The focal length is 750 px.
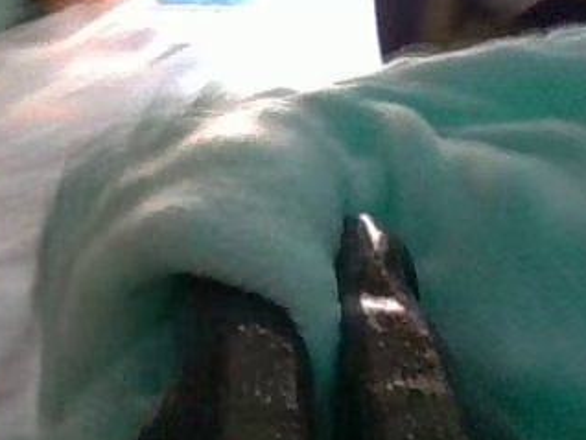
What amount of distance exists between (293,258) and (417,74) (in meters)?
0.081

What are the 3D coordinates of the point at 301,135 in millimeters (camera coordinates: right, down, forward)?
(1, -11, 101)

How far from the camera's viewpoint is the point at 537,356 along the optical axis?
0.090 m

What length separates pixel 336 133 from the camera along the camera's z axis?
110mm

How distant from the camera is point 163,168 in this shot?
95mm

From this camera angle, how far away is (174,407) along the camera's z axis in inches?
2.54

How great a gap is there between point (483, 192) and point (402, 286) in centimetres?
3.4

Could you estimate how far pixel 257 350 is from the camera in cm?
6.8

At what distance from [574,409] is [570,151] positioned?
0.159ft

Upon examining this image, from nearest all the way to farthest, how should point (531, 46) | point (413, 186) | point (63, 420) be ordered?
point (63, 420)
point (413, 186)
point (531, 46)

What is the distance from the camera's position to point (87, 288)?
0.300 feet

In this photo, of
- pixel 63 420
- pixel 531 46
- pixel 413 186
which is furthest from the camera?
pixel 531 46

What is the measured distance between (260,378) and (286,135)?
4.2cm

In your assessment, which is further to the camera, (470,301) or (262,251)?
(470,301)

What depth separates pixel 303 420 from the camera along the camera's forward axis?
0.063m

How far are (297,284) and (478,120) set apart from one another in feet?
0.244

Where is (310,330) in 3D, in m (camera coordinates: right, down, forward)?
(0.002, 0.011, 0.073)

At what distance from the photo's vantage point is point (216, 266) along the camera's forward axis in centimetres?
7.7

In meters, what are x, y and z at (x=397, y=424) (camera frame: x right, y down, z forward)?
(0.008, 0.017, 0.062)

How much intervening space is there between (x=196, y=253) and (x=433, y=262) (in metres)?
0.038

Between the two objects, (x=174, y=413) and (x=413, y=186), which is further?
(x=413, y=186)

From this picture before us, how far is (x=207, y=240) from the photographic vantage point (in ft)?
0.255
